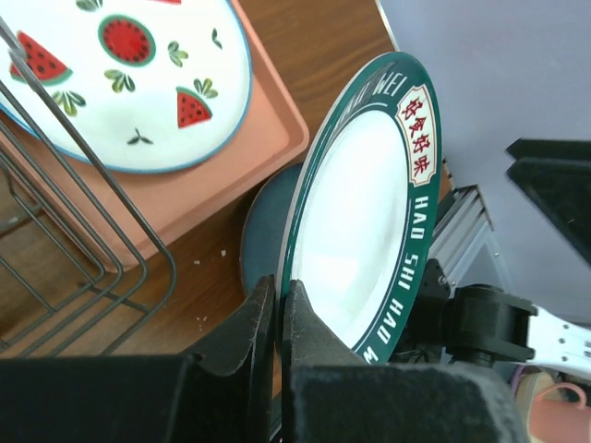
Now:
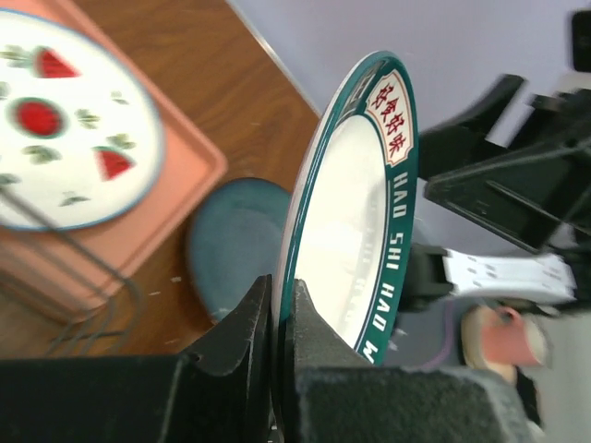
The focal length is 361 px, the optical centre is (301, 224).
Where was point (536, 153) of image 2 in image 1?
moved
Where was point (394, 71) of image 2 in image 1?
moved
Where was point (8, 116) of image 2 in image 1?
[99, 31]
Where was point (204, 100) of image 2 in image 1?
[304, 63]
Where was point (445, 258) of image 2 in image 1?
[531, 317]
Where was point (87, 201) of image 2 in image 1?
[151, 145]
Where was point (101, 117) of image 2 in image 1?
[188, 55]
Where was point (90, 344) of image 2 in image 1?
[115, 300]
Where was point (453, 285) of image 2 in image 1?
[533, 352]
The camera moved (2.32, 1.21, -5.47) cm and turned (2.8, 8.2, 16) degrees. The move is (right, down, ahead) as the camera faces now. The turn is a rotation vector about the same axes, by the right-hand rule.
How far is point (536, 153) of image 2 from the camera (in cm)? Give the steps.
Match in image 1: it moved, so can't triangulate
Depth by eye: about 20.1 cm
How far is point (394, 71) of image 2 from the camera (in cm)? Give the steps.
Match in image 1: it moved, so can't triangulate
Depth by eye: about 19.2 cm
